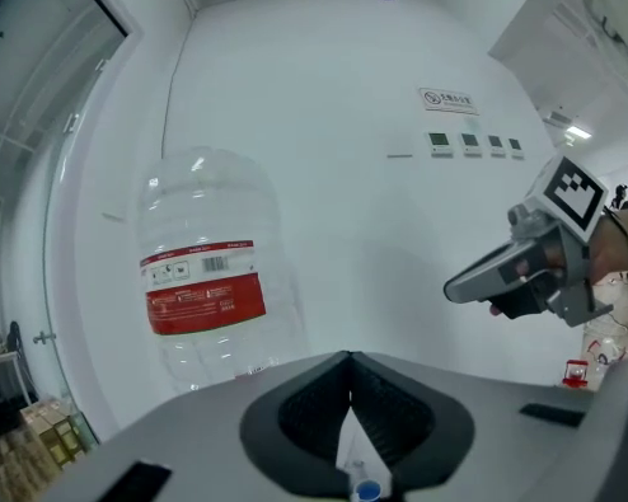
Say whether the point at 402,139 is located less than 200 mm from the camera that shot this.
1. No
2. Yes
1

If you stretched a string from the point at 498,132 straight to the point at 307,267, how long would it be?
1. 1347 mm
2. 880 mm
2

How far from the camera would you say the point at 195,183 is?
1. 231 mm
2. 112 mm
1

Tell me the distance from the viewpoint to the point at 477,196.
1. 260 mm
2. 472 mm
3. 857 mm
2

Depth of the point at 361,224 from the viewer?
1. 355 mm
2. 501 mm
2

